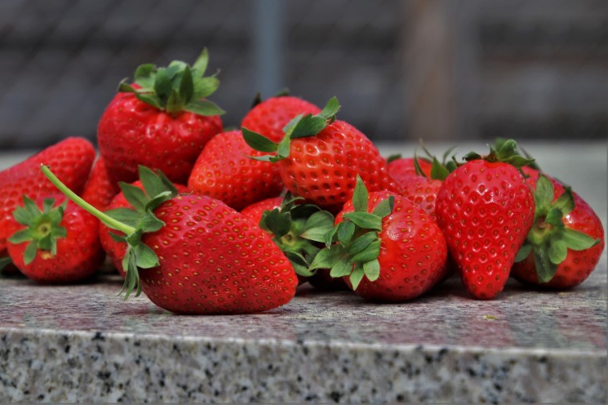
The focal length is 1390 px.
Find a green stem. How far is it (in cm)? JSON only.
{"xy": [85, 204], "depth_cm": 39.1}
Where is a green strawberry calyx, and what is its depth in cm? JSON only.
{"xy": [130, 220], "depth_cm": 42.2}
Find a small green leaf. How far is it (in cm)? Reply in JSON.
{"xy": [577, 239], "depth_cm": 43.1}
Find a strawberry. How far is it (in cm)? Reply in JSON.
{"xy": [193, 252], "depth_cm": 39.2}
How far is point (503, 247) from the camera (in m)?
0.41
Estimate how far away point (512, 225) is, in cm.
41.3
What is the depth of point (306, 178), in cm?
41.6
